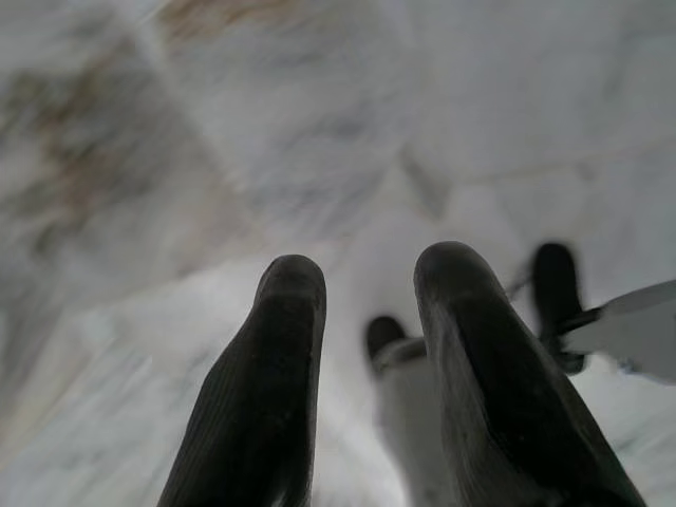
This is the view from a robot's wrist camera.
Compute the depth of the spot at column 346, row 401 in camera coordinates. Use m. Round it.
About 0.65 metres.
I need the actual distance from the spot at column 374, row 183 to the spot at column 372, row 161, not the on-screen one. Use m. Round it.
Estimated: 0.03 metres.
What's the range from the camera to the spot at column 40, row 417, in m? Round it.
0.66 metres or so.
